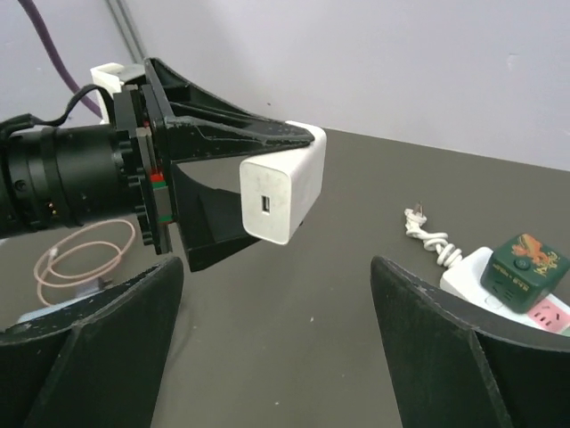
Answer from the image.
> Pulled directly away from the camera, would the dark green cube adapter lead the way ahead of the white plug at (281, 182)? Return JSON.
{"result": "yes"}
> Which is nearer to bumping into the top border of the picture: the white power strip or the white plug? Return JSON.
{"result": "the white plug"}
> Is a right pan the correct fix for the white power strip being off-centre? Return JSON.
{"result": "yes"}
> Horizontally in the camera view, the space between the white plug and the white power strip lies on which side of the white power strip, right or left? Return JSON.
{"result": "left"}
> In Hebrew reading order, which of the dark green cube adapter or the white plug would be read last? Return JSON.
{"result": "the white plug"}
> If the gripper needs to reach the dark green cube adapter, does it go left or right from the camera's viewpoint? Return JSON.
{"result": "right"}
